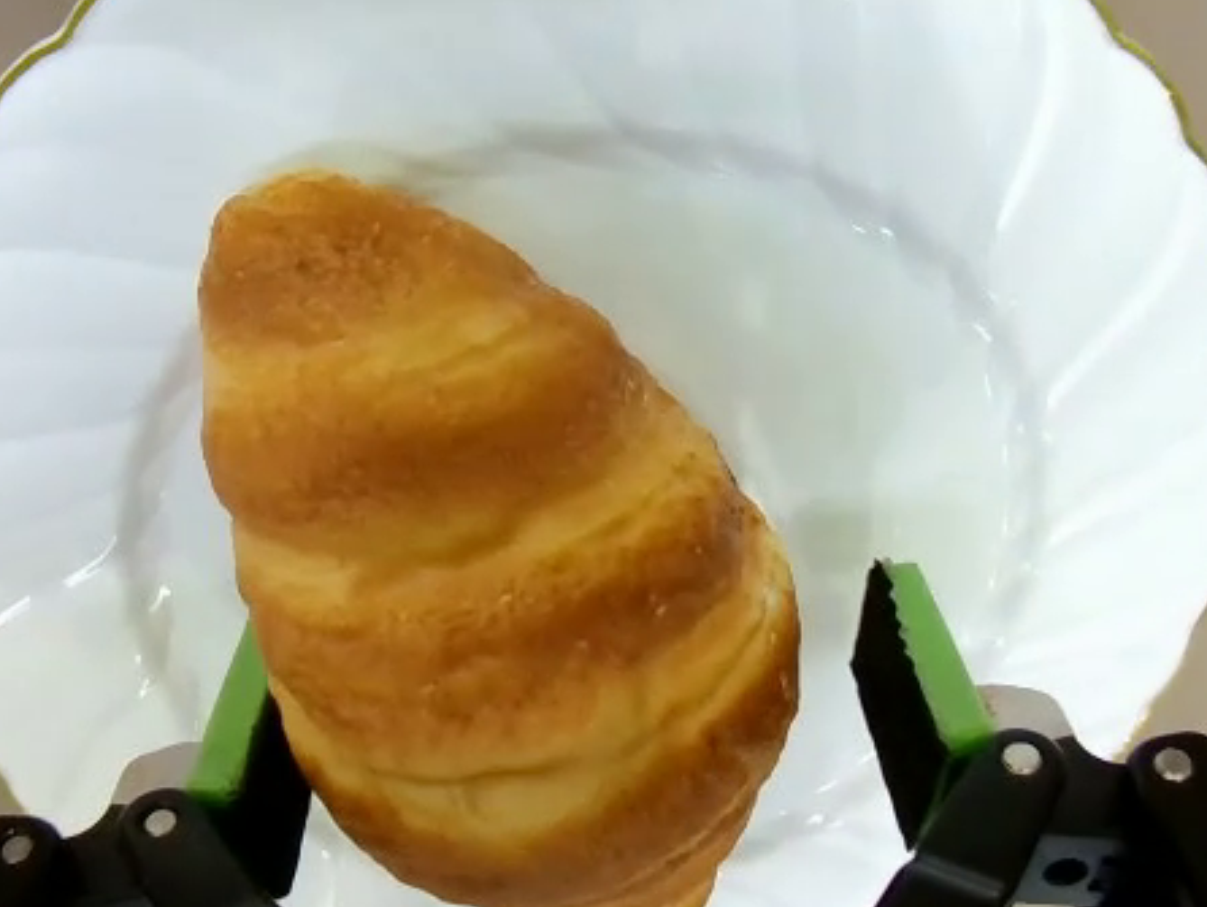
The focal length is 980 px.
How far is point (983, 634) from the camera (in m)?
0.151
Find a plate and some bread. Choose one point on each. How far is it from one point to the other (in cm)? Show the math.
Plate: at (994, 223), depth ≈ 11.9 cm
Bread: at (493, 559), depth ≈ 10.1 cm
Difference in the image plane ≈ 7.7 cm
Depth difference = 11.9 - 10.1 = 1.8 cm
Distance = √(difference in the image plane² + depth difference²) = √(7.7² + 1.8²) = 7.9 cm
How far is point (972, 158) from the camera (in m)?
0.115
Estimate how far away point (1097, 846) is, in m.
0.081
